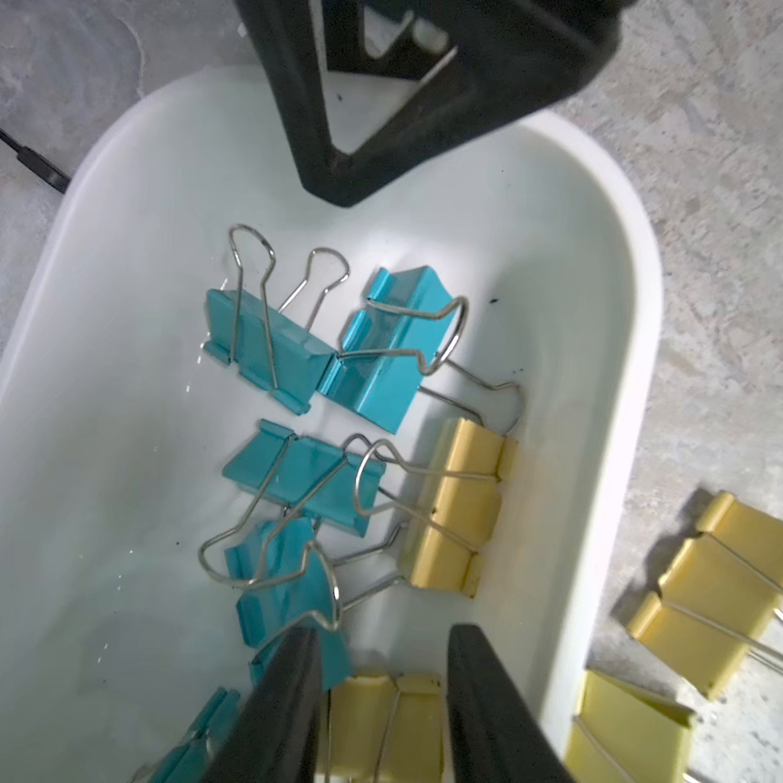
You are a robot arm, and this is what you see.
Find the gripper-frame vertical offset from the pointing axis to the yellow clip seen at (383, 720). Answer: 0.063m down
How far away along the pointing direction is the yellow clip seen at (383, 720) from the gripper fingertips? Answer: 0.021m
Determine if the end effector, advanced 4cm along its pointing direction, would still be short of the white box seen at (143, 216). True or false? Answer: true
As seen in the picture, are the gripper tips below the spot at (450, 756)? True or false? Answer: false
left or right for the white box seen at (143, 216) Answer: left
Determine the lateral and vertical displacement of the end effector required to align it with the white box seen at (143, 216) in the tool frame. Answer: 0.080m left, 0.073m up
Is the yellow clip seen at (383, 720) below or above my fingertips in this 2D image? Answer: below
